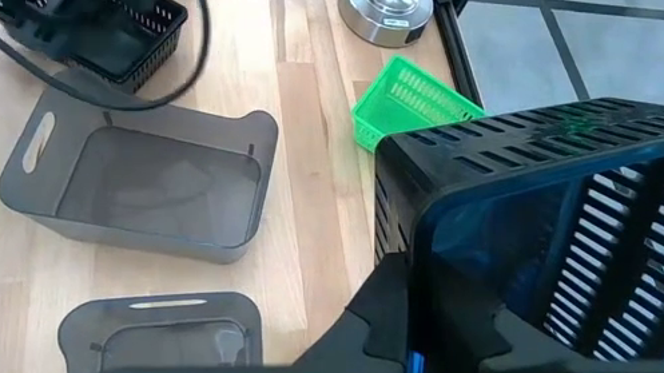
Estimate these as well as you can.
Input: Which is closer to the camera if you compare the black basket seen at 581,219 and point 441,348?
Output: Point 441,348
